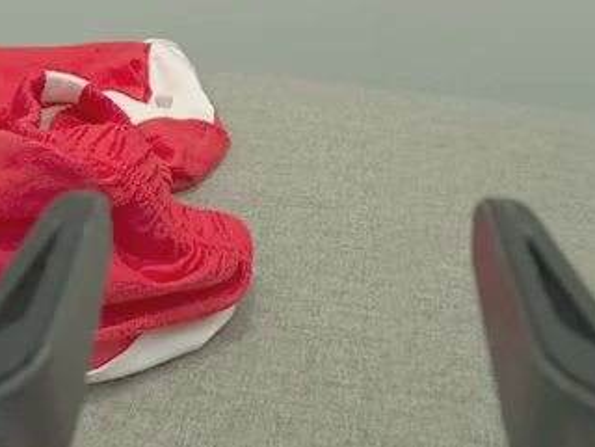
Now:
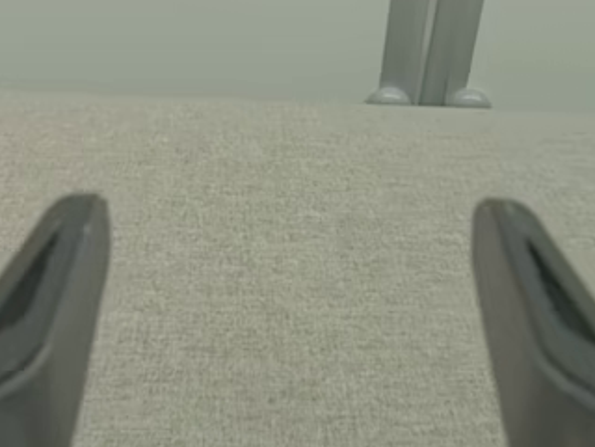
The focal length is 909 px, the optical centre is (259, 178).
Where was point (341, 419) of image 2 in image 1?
out of view
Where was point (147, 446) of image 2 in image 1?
[486, 370]
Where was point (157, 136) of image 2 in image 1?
[449, 125]
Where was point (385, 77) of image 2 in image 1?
out of view
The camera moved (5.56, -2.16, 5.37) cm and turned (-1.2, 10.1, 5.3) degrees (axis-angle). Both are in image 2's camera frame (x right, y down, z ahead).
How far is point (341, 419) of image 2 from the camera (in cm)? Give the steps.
Same point in image 1: out of view, so can't triangulate
Depth by eye ~ 25.6 cm
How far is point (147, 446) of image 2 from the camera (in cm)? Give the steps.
Same point in image 1: (486, 370)
Lens distortion: small
Corrected for the turn = (486, 370) rotated by (1.2, -10.1, -5.3) degrees = (336, 331)
Parallax in x = 336 - 147 = 189 px
Pixels from centre = 336 - 259 = 77 px
Depth = (focal length * move right - pixels from centre * move ahead) / parallax = (909 * 5.56 - 77 * 5.37) / 189 = (5054.04 - 413.49) / 189 = 4640.55 / 189 = 24.6 cm
